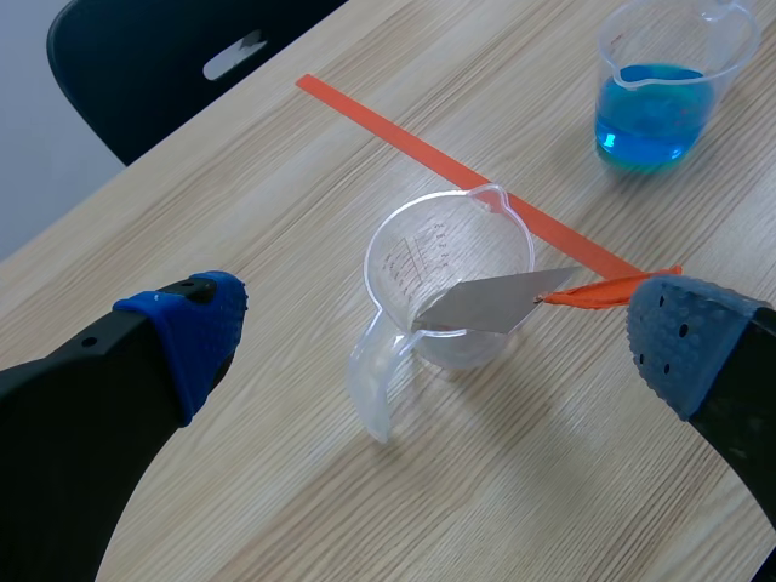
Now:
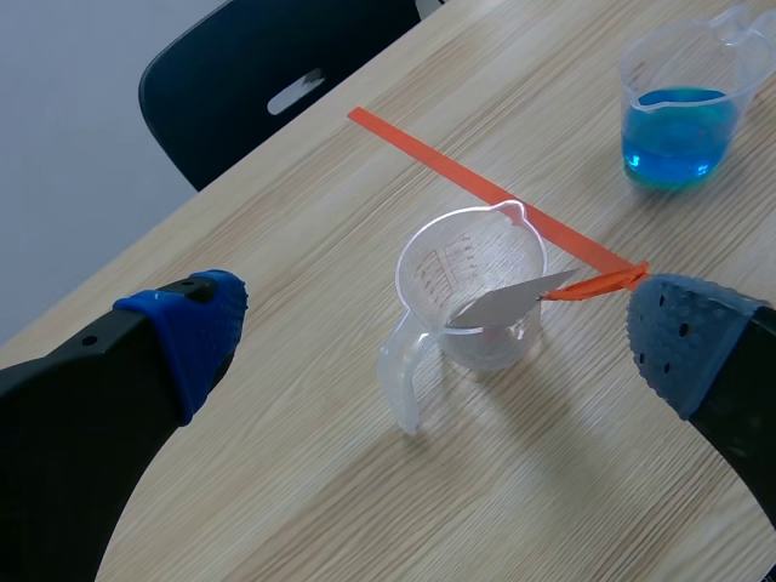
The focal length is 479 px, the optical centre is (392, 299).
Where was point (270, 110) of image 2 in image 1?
[207, 75]
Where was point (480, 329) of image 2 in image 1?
[463, 331]
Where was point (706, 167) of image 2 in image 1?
[680, 150]
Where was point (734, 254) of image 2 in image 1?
[709, 241]
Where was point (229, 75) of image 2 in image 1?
[158, 33]
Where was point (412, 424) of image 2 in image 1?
[383, 431]
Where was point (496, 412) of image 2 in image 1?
[473, 414]
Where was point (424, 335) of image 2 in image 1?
[400, 337]
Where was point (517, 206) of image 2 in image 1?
[496, 192]
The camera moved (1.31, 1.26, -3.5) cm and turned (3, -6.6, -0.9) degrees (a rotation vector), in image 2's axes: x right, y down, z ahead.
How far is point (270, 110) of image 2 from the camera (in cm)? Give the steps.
Match in image 1: (207, 75)
Lens distortion: small
With the camera's turn undone = (207, 75) rotated by (-3, 6.6, 0.9) degrees = (274, 110)
Disparity in x = 274 − 270 = 4 px, too small to triangulate
Depth ≈ 76.2 cm
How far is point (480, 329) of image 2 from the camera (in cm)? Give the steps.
Match in image 1: (463, 331)
Lens distortion: small
With the camera's turn undone = (463, 331) rotated by (-3, 6.6, 0.9) degrees = (520, 359)
Disparity in x = 520 − 480 = 40 px
Pixels from centre = 520 − 392 = 128 px
Depth = (focal length × move right − pixels from centre × move ahead) ÷ disparity = (479 × 1.31 − 128 × (-3.5)) ÷ 40 = (627.49 − (-448)) ÷ 40 = 1075.49 ÷ 40 = 26.9 cm
